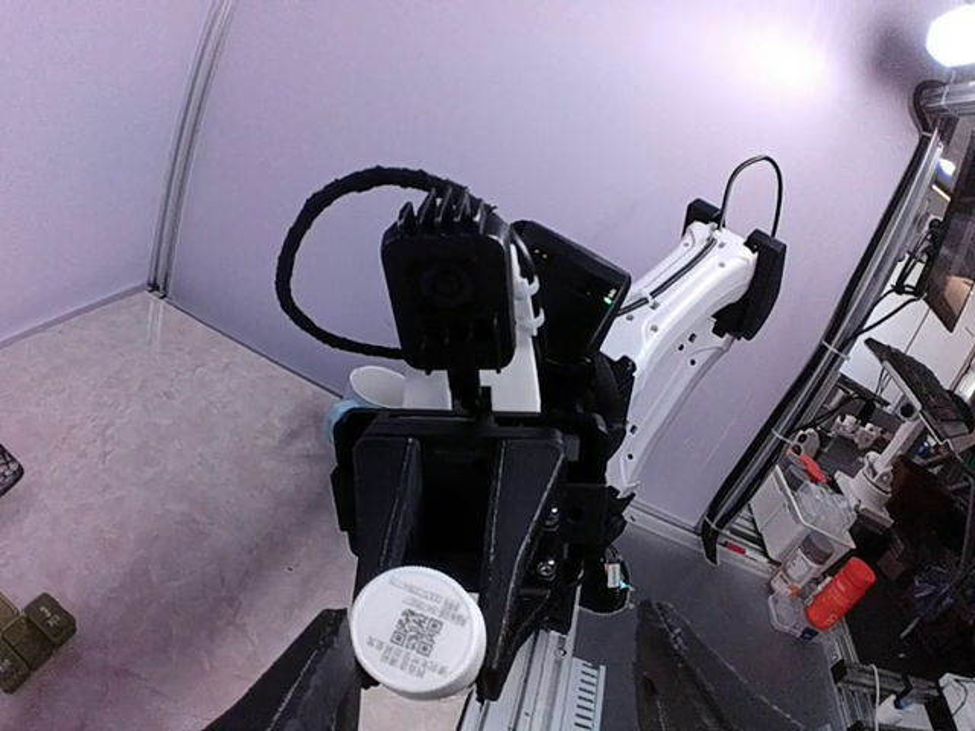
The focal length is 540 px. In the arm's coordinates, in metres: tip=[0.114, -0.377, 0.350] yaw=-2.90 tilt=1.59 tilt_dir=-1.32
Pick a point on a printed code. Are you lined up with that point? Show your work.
Printed code: at (418, 631)
Where the gripper would land if it went straight down: (492, 637)
Error right in the image ≈ -0.013 m
Error up in the image ≈ 0.000 m
Image right, in the arm's axes = (cos(yaw), sin(yaw)) = (cos(-2.90), sin(-2.90)) = (-0.971, -0.239)
Image up, in the arm's axes = (-sin(yaw), cos(yaw)) = (0.239, -0.971)
Move = error right × image right + error up × image up = -0.013 × (-0.971, -0.239) + 0.000 × (0.239, -0.971) = (0.013, 0.003) m
Goal = tip + move = (0.114, -0.377) + (0.013, 0.003) = (0.127, -0.374) m
Distance to move = √(0.013² + 0.003²) = 0.013 m
Lined up (within 0.02 m)? 0.013 < 0.02, so yes
